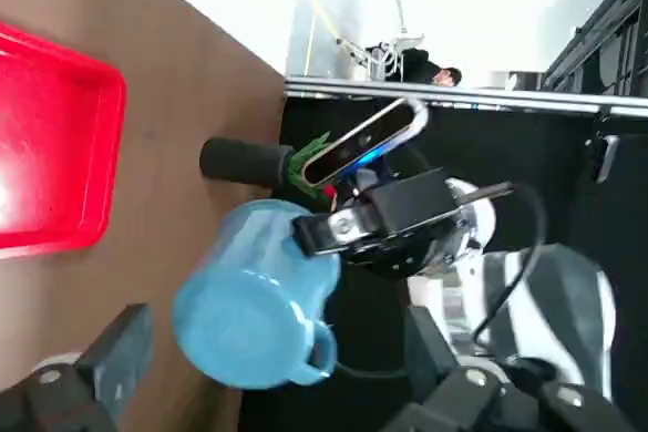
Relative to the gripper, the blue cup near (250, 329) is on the left.
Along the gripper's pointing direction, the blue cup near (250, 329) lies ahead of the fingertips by 11 centimeters.
